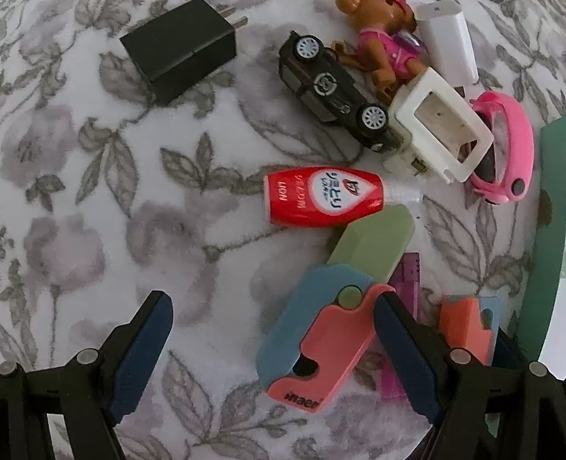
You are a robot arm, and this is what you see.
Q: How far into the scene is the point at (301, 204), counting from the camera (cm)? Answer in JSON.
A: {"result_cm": 12.5}
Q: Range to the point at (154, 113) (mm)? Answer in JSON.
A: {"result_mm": 144}
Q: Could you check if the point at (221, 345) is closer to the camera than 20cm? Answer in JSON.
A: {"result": true}
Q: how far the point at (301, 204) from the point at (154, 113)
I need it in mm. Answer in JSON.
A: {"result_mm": 95}
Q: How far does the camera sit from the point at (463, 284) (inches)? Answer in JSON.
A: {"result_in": 5.7}
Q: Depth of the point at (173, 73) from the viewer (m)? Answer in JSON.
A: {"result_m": 0.125}
